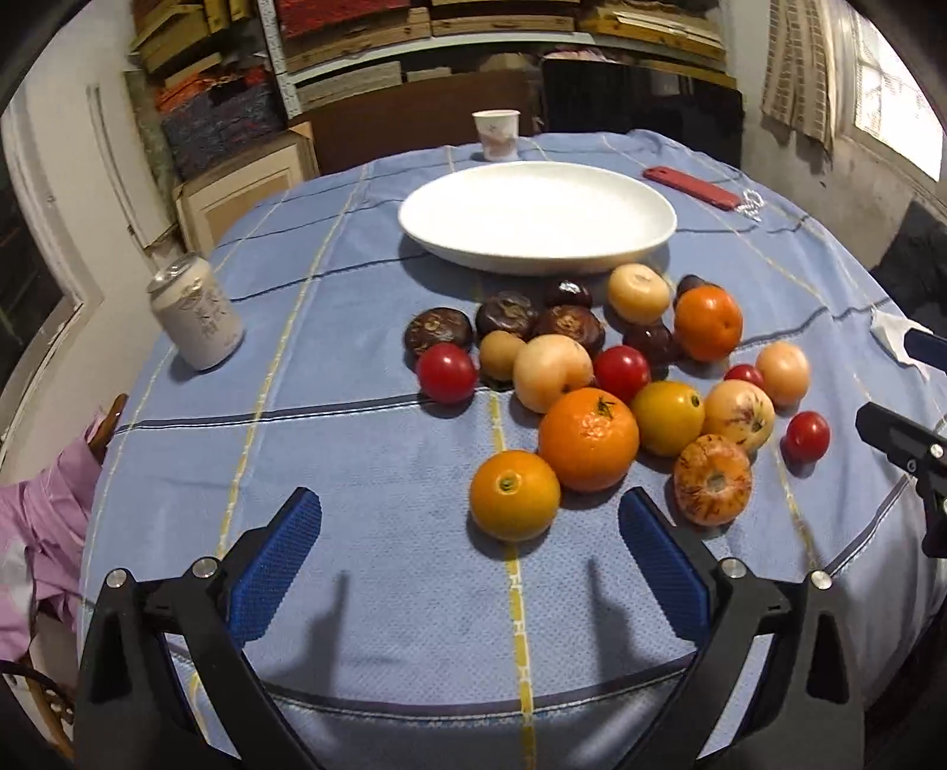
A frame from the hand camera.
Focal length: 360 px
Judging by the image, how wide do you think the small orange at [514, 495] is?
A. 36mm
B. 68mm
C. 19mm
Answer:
A.
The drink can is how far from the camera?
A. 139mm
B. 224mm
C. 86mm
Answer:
B.
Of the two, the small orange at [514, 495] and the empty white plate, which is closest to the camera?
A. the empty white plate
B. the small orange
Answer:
B.
